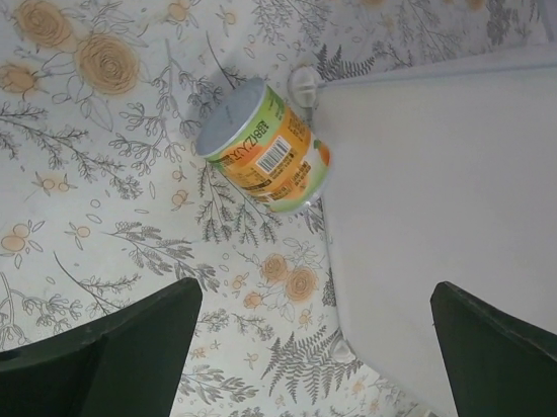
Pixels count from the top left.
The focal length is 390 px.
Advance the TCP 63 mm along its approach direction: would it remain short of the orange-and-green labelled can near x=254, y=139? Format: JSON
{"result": true}

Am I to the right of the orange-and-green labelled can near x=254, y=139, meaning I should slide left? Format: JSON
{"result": true}

